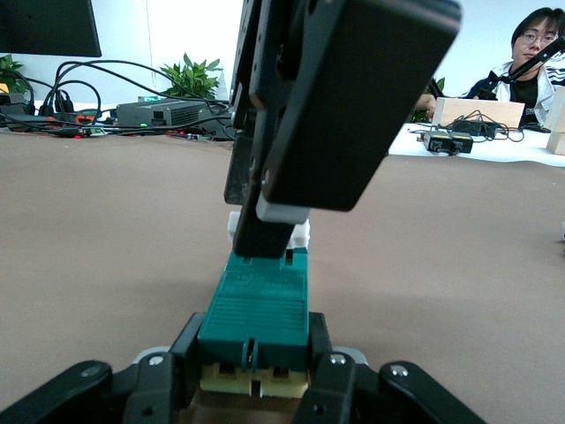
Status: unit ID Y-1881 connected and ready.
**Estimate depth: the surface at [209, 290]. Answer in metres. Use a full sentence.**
The surface at [209, 290] appears at a camera distance of 0.210 m.

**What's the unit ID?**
The unit ID is Y-1881.

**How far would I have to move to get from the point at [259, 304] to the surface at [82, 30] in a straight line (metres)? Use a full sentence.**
The distance of the point at [259, 304] from the surface at [82, 30] is about 0.853 m.

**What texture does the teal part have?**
The teal part has fine horizontal ridges across its surface.

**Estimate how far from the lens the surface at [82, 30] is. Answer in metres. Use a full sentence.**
From the lens, the surface at [82, 30] is about 0.739 m away.

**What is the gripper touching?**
A ridged teal piece

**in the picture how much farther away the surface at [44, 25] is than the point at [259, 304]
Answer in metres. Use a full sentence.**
The distance from the camera to the surface at [44, 25] exceeds that to the point at [259, 304] by 0.588 m.

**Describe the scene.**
A black robot arm with a gripper is seen close up over a wide brownish table. Cables, electronic boxes and green plants sit along the far side on the left. At the upper right, a person with glasses sits behind another white surface with a wooden block and some small black devices on it.

